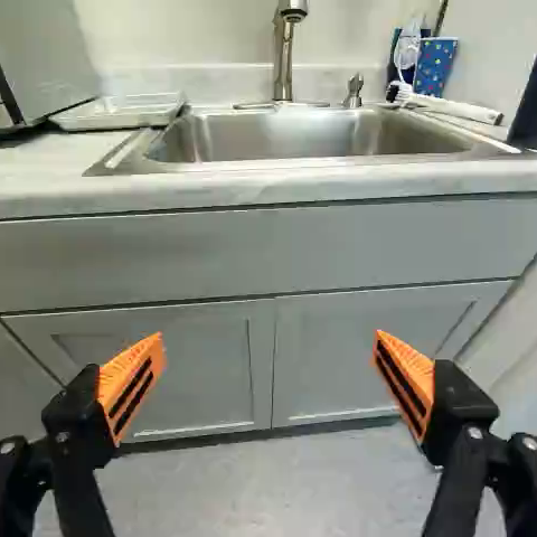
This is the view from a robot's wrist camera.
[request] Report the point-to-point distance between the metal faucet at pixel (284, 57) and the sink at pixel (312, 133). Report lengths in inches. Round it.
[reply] Roughly 7 inches.
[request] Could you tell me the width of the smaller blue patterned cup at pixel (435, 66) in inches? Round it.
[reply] Best guess: 3 inches.
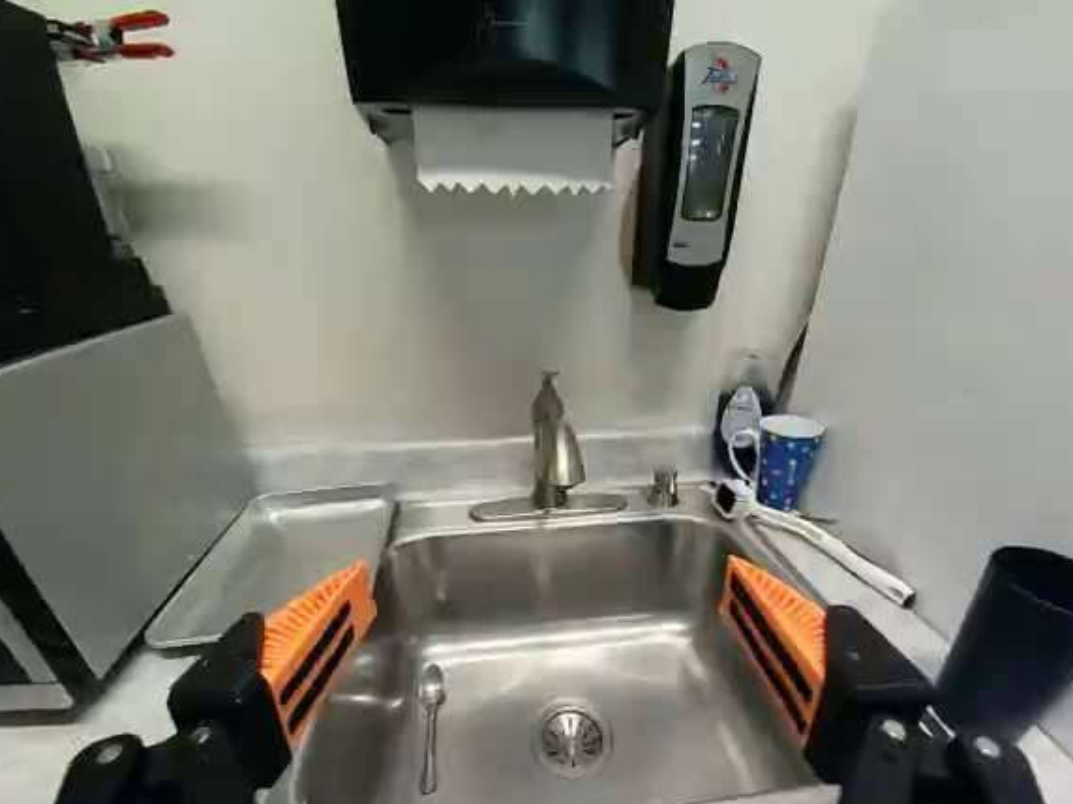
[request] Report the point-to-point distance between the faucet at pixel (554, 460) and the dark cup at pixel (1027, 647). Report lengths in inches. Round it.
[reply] Roughly 17 inches.
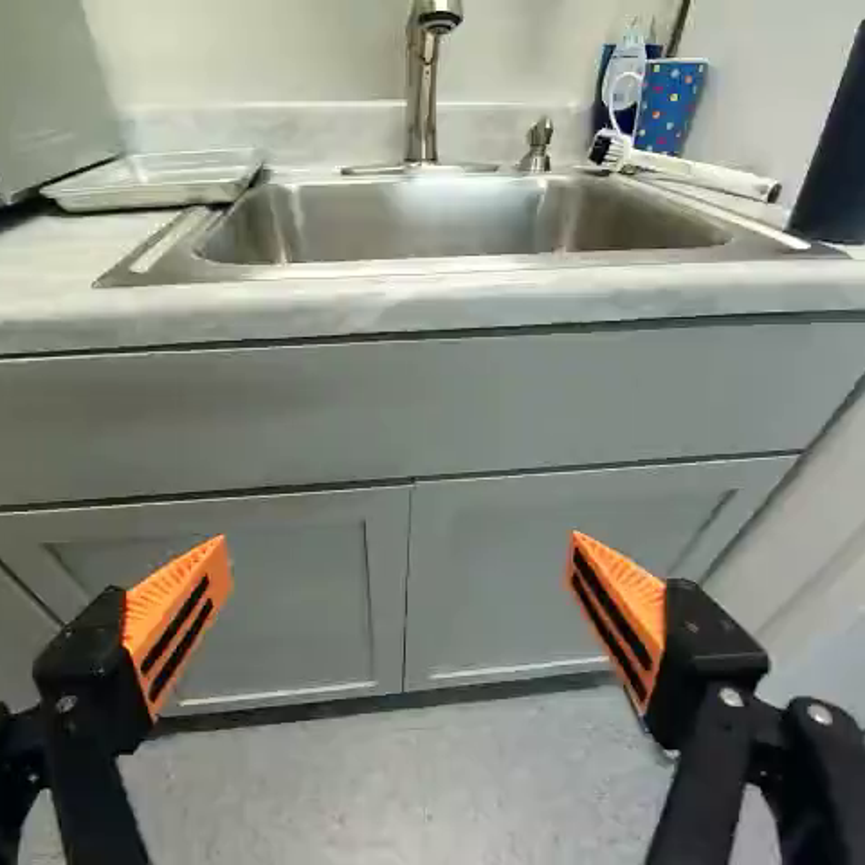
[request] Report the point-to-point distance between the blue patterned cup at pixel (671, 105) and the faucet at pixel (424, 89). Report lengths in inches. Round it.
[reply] Roughly 14 inches.
